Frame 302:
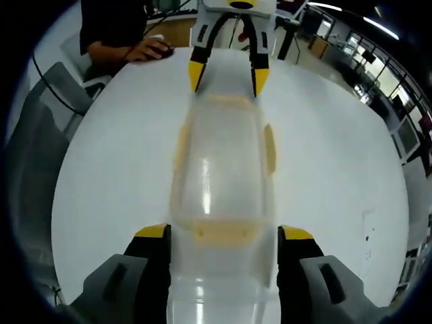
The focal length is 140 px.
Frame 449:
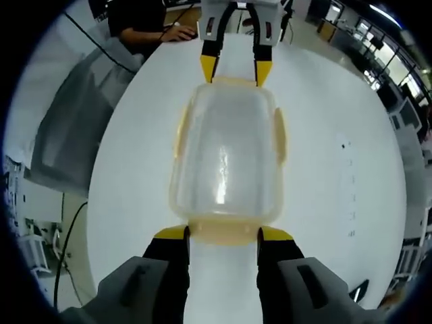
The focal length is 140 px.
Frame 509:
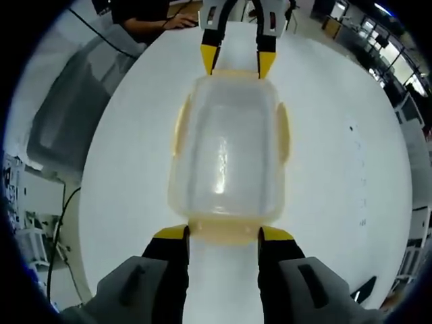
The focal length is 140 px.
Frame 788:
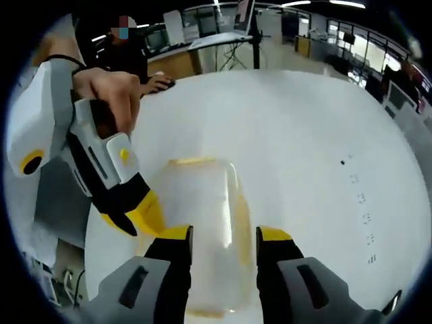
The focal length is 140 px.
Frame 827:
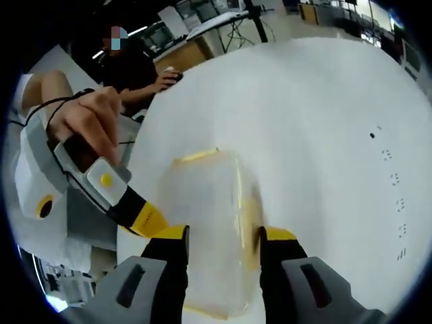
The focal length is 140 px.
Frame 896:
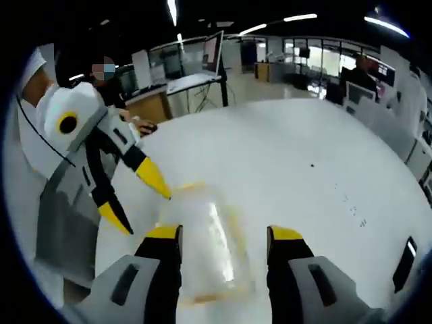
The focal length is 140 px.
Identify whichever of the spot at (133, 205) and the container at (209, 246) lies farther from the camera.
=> spot at (133, 205)
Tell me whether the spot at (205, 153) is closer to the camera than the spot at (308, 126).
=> Yes.
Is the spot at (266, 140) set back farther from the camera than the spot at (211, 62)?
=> No.
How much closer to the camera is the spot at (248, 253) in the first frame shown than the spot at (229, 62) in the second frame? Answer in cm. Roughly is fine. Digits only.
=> 19
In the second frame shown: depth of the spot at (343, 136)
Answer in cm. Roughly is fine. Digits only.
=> 26
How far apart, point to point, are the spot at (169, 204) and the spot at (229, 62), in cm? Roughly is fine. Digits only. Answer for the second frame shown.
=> 38
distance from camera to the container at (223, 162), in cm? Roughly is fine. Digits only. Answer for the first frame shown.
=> 17
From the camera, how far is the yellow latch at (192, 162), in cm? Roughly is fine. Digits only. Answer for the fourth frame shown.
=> 26
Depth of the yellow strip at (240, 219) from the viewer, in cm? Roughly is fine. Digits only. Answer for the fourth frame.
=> 19
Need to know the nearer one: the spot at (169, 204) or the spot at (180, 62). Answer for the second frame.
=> spot at (169, 204)
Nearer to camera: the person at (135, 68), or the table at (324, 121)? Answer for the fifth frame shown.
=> table
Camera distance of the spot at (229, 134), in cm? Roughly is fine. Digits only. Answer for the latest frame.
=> 47
